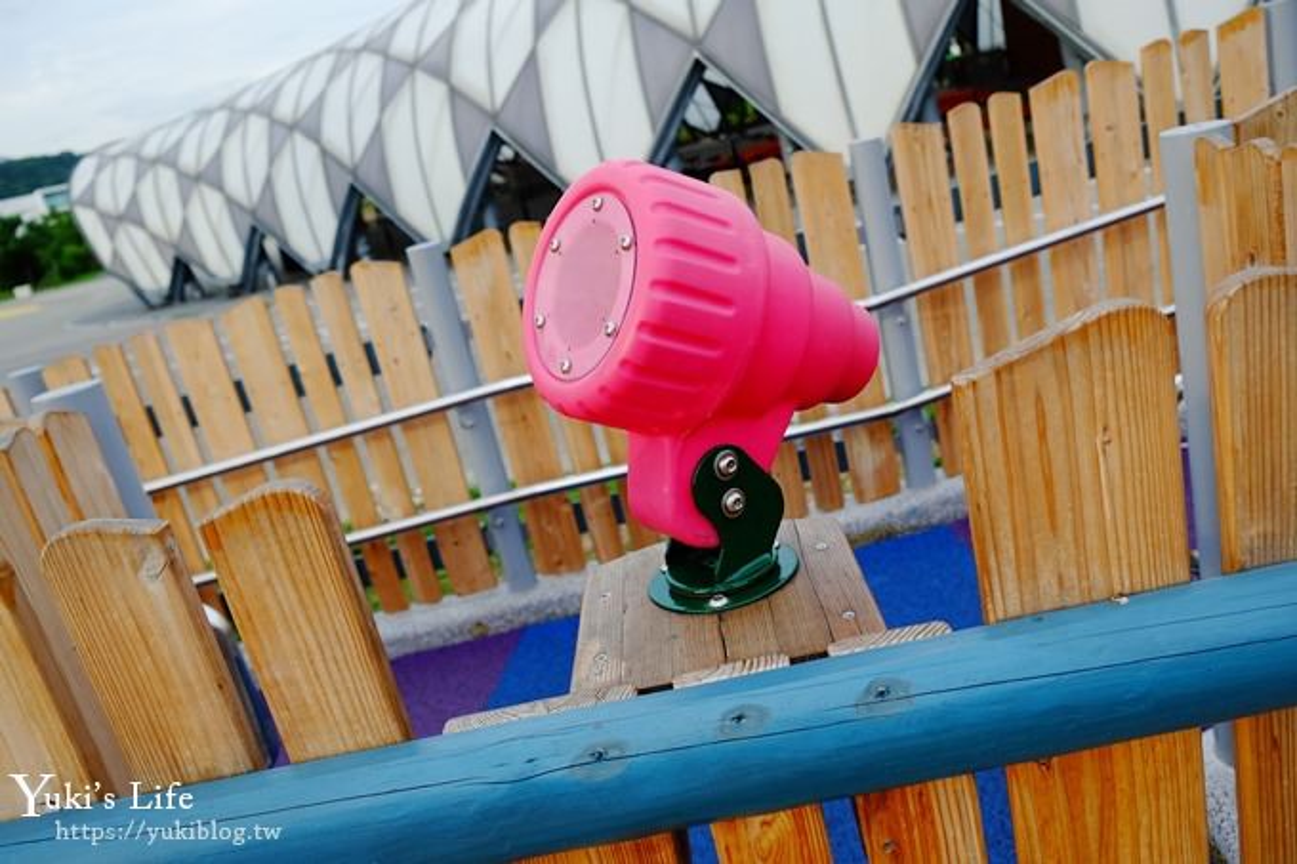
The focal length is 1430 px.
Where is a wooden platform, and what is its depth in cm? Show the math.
Pixel: (721, 636)
Opposite edges: (576, 647), (866, 590)
Size in the image = √((866 − 576)² + (647 − 590)²) = 296 px
Physical size ≈ 30.5 cm
Depth = focal length × physical size ÷ size in the image = 1430 × 30.5 ÷ 296 = 147.3 cm
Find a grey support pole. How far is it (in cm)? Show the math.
Pixel: (1193, 327)
Opposite edges: (1181, 128), (1208, 575)
Size in the image = √((1208 − 1181)² + (575 − 128)²) = 448 px
Physical size ≈ 58.7 cm
Depth = focal length × physical size ÷ size in the image = 1430 × 58.7 ÷ 448 = 187.4 cm
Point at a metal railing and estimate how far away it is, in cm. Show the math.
Pixel: (519, 386)
Opposite edges: (153, 493), (1160, 203)
Size in the image = √((1160 − 153)² + (493 − 203)²) = 1048 px
Physical size ≈ 220.4 cm
Depth = focal length × physical size ÷ size in the image = 1430 × 220.4 ÷ 1048 = 300.7 cm
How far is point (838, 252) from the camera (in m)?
3.000
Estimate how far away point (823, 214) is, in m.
2.967
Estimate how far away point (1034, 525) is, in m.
1.263
